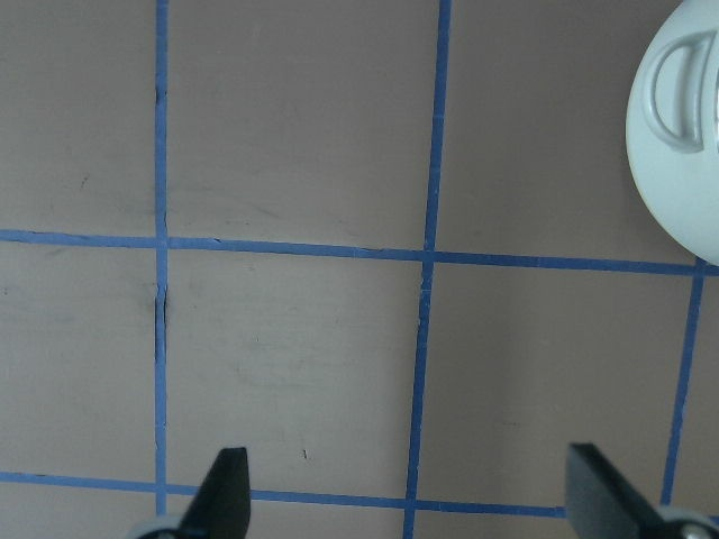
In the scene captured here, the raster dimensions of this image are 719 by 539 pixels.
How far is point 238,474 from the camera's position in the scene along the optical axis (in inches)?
5.27

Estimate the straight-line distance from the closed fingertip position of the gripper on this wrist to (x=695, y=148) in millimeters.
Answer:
290

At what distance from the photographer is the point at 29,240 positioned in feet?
1.549

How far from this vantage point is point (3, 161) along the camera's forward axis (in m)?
0.463

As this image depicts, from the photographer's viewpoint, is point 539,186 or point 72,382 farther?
point 72,382

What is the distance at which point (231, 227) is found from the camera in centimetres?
46.6

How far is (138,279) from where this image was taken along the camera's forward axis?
47.4cm

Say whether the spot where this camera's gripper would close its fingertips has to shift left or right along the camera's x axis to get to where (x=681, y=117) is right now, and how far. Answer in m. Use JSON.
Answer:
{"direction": "right", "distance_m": 0.190}

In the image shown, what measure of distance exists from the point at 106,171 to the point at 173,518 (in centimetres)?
33.5

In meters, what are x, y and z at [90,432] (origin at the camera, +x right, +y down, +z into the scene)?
(-0.262, 0.157, 0.495)

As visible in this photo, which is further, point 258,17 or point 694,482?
point 694,482

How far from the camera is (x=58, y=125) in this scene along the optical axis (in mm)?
458

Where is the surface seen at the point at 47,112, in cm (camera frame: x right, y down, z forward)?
(-27.9, -13.8, 45.7)

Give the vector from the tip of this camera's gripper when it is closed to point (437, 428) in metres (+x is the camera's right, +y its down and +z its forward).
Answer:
(0.056, 0.091, 0.324)

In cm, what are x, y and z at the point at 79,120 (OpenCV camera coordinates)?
(-25.1, -13.1, 45.7)

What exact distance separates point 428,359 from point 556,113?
0.243 m

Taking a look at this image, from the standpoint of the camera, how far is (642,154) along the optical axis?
15.61 inches

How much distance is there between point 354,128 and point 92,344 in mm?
312

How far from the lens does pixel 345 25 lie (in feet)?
1.445

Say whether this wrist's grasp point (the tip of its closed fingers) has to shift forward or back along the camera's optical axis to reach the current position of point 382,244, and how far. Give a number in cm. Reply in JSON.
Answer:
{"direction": "forward", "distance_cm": 30.4}

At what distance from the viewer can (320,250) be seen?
466mm

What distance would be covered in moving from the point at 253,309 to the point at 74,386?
0.616 feet

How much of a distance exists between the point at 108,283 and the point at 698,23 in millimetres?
502

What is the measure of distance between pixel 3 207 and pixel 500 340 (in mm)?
466
